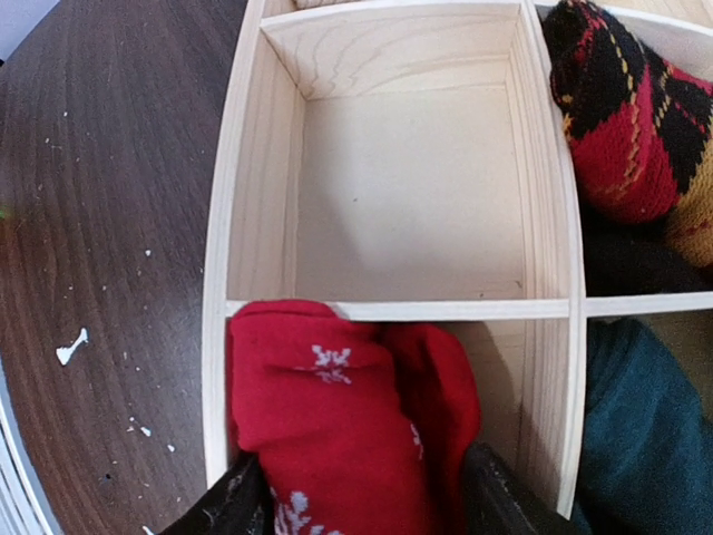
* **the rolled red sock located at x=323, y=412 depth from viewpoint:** 3in
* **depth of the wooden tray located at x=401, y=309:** 3in
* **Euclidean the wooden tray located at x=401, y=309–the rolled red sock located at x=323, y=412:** 1in
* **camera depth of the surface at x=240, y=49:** 4in
